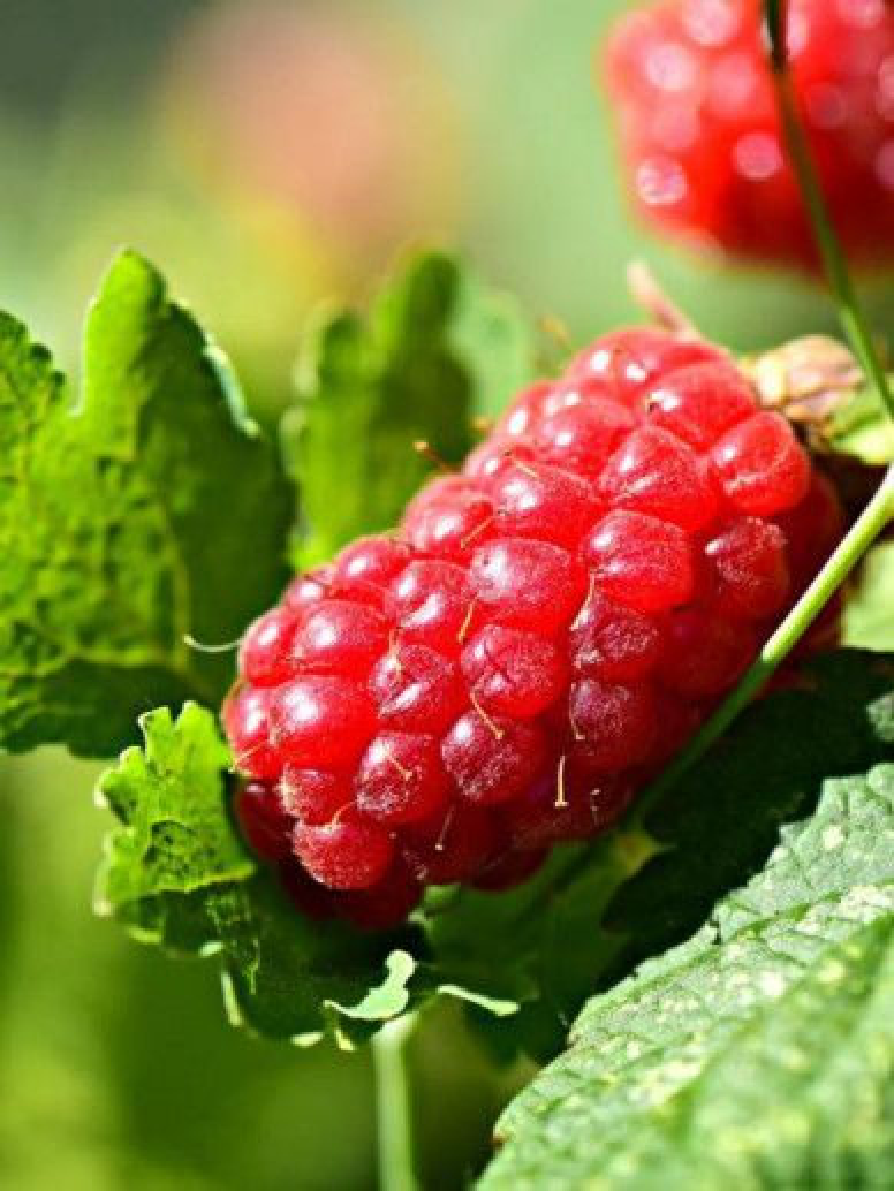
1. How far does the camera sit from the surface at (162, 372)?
13.7 centimetres
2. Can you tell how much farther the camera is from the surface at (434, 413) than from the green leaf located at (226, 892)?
2.7 centimetres
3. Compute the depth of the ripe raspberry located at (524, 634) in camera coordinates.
12.3 centimetres
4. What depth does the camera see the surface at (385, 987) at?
12.5 centimetres
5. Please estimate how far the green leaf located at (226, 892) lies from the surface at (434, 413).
3.6 centimetres
